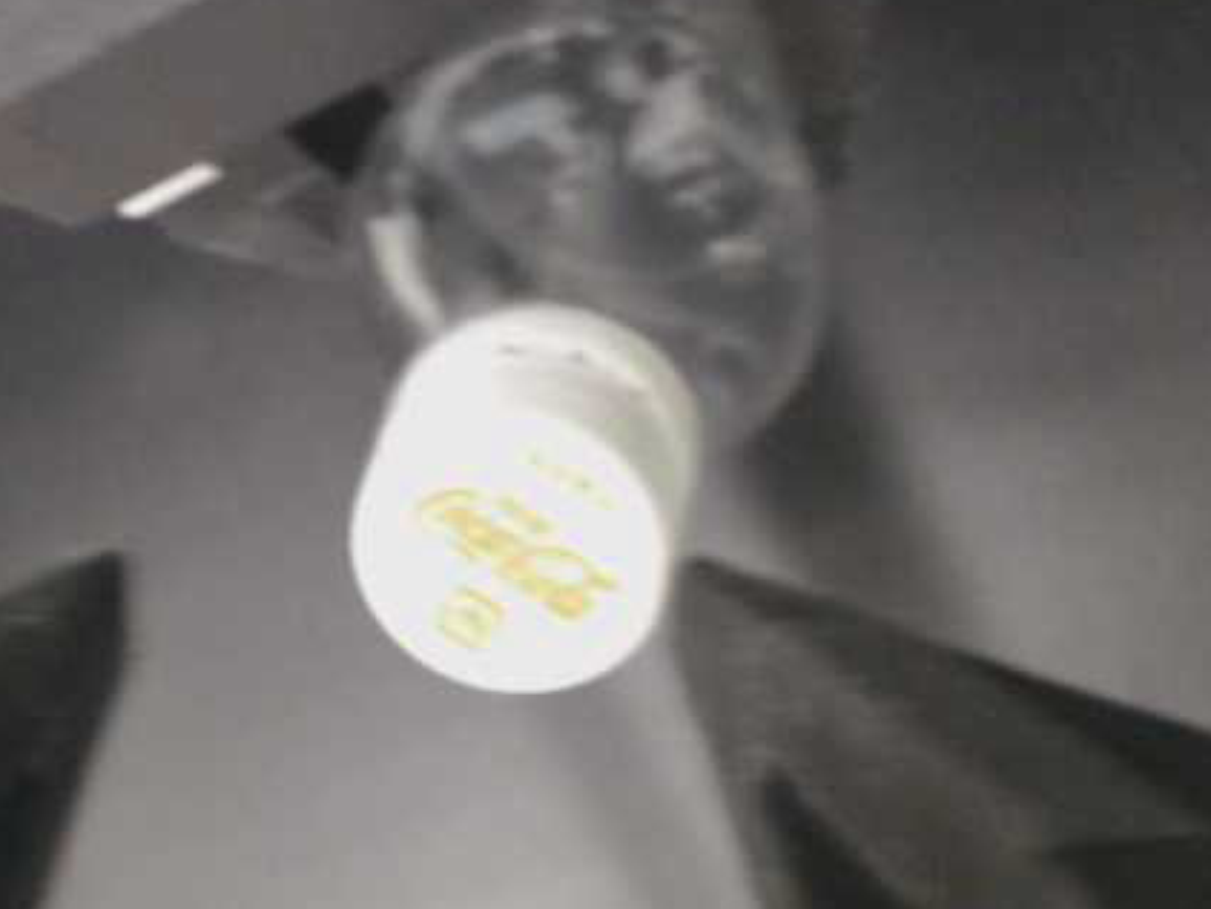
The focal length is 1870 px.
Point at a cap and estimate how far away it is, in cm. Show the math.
Pixel: (529, 497)
Opposite edges: (472, 685), (580, 310)
Apparent size = √((580 − 472)² + (685 − 310)²) = 390 px
Actual size ≈ 3.8 cm
Distance = focal length × actual size ÷ apparent size = 1870 × 3.8 ÷ 390 = 18.2 cm
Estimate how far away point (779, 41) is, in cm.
25.9
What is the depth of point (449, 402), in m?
0.173
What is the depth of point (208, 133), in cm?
16.8
